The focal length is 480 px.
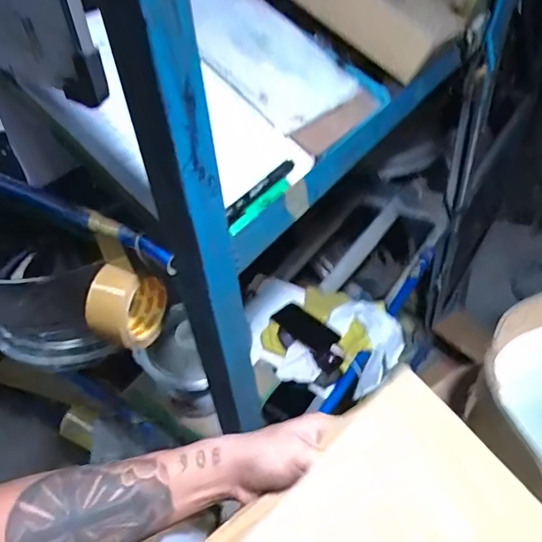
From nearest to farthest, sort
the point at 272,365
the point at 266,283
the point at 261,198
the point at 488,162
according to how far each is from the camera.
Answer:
the point at 261,198 → the point at 272,365 → the point at 266,283 → the point at 488,162

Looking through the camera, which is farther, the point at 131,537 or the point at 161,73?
the point at 131,537

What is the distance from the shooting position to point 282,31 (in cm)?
75.0

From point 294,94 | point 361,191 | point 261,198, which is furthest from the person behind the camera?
point 361,191

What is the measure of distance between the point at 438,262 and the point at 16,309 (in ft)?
4.17

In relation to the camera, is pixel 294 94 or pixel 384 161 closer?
pixel 294 94

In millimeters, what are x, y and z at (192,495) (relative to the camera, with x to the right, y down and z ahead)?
(-68, 193, 412)

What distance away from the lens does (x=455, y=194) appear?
143.8 cm

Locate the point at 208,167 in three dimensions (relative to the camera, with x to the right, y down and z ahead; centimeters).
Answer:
(-5.4, -9.0, 41.3)

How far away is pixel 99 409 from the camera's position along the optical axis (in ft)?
5.42

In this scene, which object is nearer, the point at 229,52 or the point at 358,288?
the point at 229,52

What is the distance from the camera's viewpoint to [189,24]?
0.35 meters

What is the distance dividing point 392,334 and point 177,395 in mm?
529

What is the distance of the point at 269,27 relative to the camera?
778mm

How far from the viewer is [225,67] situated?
26.80 inches

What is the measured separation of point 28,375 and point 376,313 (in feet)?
4.46

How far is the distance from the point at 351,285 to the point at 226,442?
1.43 metres

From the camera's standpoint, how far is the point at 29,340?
3.674ft

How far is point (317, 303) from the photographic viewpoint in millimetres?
1205

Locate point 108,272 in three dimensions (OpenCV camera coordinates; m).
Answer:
(-0.189, 0.001, 0.555)

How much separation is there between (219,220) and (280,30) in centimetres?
44.9

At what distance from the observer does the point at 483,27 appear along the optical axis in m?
1.07

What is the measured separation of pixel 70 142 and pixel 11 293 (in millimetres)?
586
